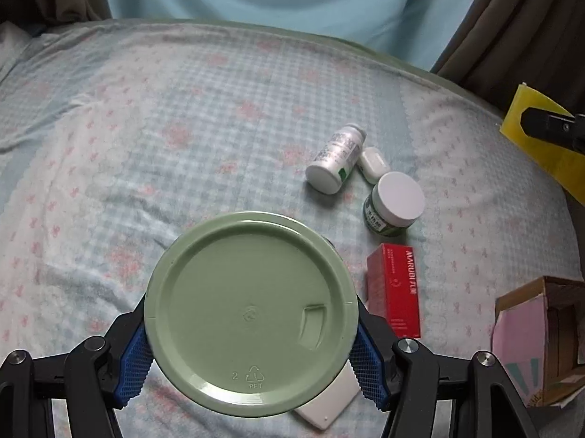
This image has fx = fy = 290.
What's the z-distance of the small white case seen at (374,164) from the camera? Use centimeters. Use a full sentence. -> Measured from the camera, the small white case seen at (374,164) is 38.2 centimeters away.
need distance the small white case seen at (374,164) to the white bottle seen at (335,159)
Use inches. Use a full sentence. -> Measured in 3D, the distance from the small white case seen at (374,164) to the white bottle seen at (335,159) is 3.1 inches.
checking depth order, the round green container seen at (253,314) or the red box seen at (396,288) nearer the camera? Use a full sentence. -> From the camera's viewpoint, the closer of the round green container seen at (253,314) and the red box seen at (396,288) is the round green container.
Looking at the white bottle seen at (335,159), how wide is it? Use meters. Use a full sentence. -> The white bottle seen at (335,159) has a width of 0.048 meters.
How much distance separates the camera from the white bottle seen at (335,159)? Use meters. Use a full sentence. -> The white bottle seen at (335,159) has a depth from the camera of 0.345 meters.
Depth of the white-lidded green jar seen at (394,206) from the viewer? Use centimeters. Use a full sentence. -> The estimated depth of the white-lidded green jar seen at (394,206) from the camera is 31.2 centimeters.
